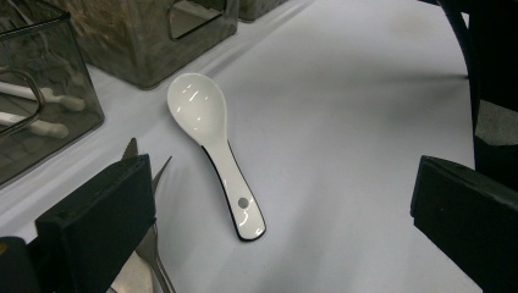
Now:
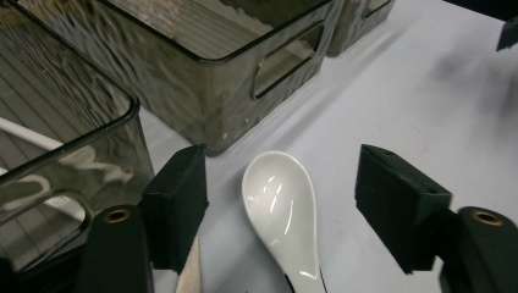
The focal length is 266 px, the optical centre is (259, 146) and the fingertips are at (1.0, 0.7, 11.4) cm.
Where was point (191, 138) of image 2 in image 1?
[126, 76]
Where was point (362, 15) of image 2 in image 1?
out of view
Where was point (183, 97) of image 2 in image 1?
[112, 35]
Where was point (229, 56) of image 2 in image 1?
out of view
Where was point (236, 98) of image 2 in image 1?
[155, 33]
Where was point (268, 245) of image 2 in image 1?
[189, 132]
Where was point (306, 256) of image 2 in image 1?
[218, 133]
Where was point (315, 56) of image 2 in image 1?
[227, 15]
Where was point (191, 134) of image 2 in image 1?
[124, 71]
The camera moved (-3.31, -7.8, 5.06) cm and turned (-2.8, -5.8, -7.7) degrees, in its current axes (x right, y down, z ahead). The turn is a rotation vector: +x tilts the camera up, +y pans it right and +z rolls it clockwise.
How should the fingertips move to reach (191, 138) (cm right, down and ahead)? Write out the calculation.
Match in image 1: (126, 76)
Lens distortion: small
With the camera's turn undone = (126, 76) rotated by (2.8, 5.8, 7.7) degrees = (167, 50)
Parallax in y = 50 - 138 = -88 px
Pixels from centre = 50 - 146 = -96 px
Depth = (focal length * move down - pixels from centre * move ahead) / parallax = (266 * (-7.8) - (-96) * 5.06) / (-88) = (-2074.8 - (-485.76)) / (-88) = -1589.04 / (-88) = 18.1 cm
Right of the camera = (x - centre x) * depth / focal length = (191 - 259) * 18.1 / 266 = -4.6 cm
Down from the camera = (y - centre y) * depth / focal length = (138 - 146) * 18.1 / 266 = -0.5 cm
From the fingertips = (right, down, depth) - fingertips = (-4.6, -0.5, 18.1) - (1.0, 0.7, 11.4) = (-5.6, -1.2, 6.7) cm
If I closed now, would that point be between the fingertips? no
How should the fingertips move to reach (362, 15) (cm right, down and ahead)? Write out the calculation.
Match in image 1: out of view, so can't triangulate
Depth by eye: about 26.1 cm
Right of the camera: about 10.2 cm
Down from the camera: about -13.0 cm
From the fingertips = (right, down, depth) - fingertips = (10.2, -13.0, 26.1) - (1.0, 0.7, 11.4) = (9.2, -13.7, 14.7) cm
If I closed now, would that point be between the fingertips? no
